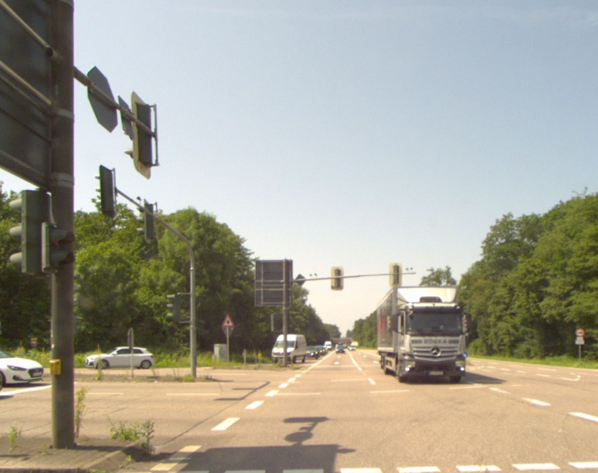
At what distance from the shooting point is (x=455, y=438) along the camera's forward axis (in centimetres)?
787

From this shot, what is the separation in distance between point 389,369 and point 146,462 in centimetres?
1813

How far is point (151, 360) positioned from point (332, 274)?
1277cm

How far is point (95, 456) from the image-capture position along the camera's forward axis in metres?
6.76

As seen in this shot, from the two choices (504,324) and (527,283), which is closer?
(527,283)

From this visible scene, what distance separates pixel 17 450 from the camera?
285 inches

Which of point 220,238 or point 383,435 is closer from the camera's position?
point 383,435

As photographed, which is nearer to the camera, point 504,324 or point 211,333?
point 211,333

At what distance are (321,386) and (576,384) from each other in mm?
10062

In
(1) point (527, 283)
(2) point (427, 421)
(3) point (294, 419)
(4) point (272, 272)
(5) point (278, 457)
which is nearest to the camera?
(5) point (278, 457)

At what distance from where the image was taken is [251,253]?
5952cm

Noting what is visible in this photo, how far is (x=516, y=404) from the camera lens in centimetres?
1185

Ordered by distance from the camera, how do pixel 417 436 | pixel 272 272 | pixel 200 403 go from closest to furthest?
pixel 417 436 → pixel 200 403 → pixel 272 272

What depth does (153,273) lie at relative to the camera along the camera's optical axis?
47569 millimetres

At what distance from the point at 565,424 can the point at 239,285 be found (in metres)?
47.9

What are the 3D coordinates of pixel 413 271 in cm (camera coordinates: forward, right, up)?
(3125, 729, -222)

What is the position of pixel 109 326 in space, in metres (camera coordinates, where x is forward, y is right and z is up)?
(40.23, -14.84, -7.26)

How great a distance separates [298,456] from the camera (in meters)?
6.87

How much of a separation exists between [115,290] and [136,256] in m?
12.8

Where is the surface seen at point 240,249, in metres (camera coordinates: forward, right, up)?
(59.68, -6.47, -1.74)

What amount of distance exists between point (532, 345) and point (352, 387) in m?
49.4

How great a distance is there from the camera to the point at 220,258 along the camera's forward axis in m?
47.1

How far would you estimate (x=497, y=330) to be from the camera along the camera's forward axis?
2772 inches
